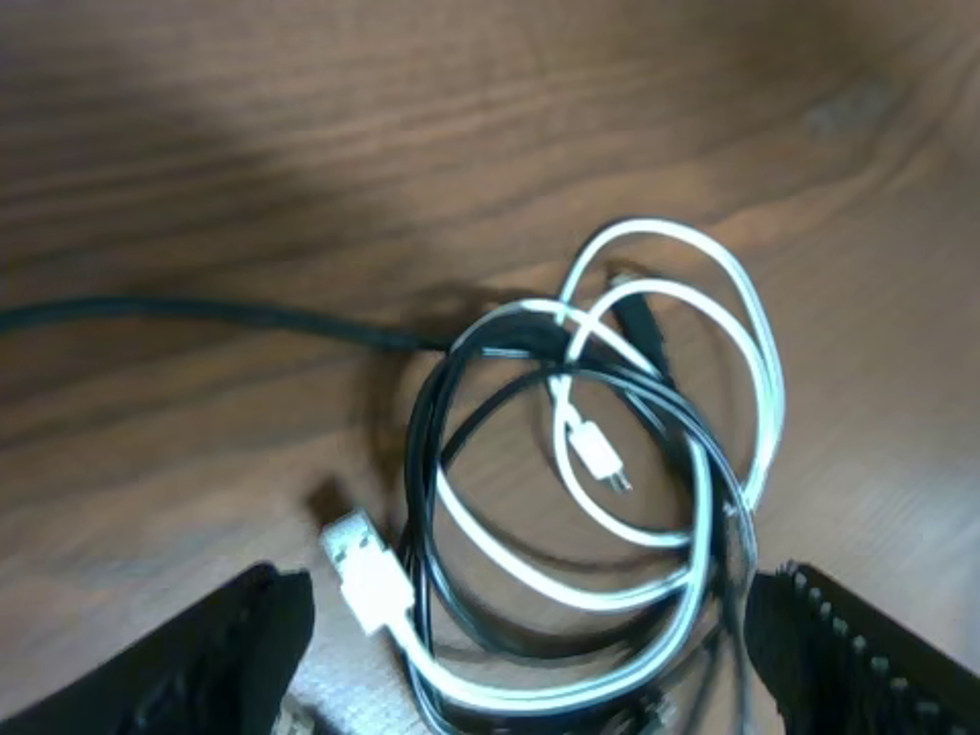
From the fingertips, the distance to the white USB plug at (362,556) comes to 7.5 cm.
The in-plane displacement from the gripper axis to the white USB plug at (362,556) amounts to 4.0 cm to the left and 3.8 cm down.
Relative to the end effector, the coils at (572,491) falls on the right.
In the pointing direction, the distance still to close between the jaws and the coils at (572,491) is 9.7 cm.
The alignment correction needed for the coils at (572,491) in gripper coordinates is 1.2 cm to the right and 5.2 cm down.
